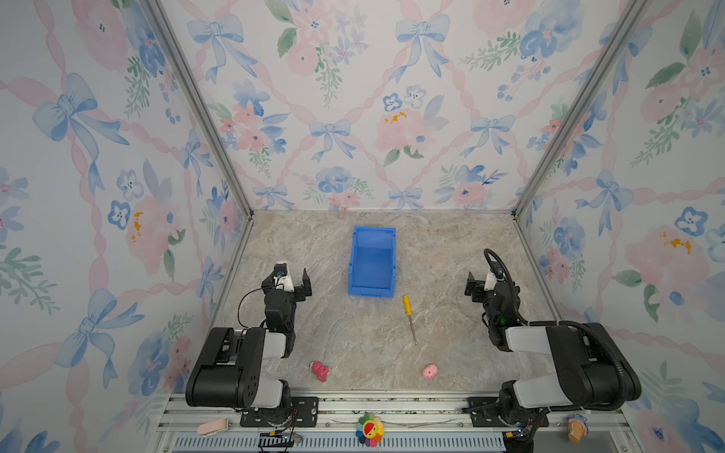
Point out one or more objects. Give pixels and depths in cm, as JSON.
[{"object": "dark pink toy", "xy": [322, 372], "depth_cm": 79.0}, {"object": "colourful flower toy", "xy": [369, 422], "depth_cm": 73.0}, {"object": "blue plastic bin", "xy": [373, 261], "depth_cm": 107.2}]
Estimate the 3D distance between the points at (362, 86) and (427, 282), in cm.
68.3
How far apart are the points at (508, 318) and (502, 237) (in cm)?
49.8
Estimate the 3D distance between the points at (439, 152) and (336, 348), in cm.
77.4
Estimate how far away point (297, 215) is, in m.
1.21
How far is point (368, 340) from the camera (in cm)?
88.0
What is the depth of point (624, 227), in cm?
75.3
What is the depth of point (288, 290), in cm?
80.8
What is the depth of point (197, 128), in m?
0.91
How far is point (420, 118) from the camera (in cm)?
94.5
